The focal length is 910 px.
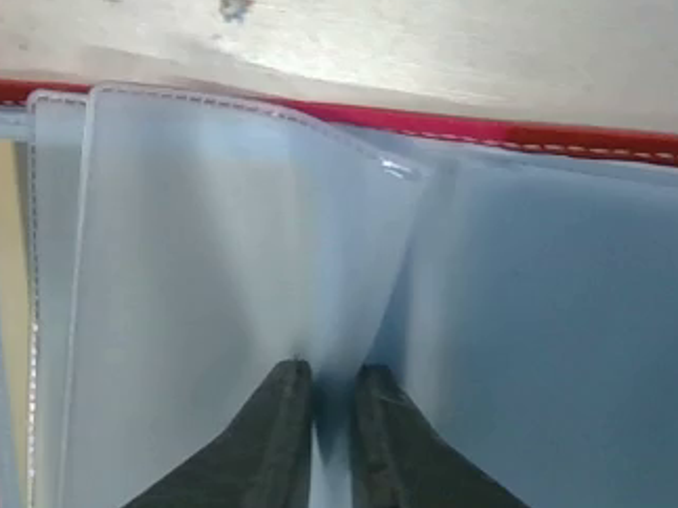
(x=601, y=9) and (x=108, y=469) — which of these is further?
(x=108, y=469)

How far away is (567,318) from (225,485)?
65mm

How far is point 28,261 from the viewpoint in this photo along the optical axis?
15.5 cm

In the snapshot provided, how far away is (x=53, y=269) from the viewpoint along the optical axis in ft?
0.504

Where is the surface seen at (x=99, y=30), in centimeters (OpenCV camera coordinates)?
(-3.8, -3.5, 14.5)

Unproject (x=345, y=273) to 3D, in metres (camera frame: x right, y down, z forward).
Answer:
(0.001, 0.003, 0.139)

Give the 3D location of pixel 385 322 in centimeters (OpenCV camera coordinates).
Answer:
(0.7, 1.1, 14.1)

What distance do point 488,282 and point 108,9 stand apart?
73 millimetres

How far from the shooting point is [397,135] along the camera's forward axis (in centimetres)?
13.6

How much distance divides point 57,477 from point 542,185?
104 millimetres

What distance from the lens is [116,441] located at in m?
0.162

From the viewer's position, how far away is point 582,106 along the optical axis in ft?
0.428

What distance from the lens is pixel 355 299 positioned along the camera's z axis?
13.9 cm

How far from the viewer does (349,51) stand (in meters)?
0.136

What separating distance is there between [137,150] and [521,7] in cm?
6.2

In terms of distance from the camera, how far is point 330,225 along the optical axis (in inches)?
5.39

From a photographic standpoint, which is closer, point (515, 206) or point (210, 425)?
point (515, 206)

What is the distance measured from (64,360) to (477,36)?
0.089 m

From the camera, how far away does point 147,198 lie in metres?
0.145

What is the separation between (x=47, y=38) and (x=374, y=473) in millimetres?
93
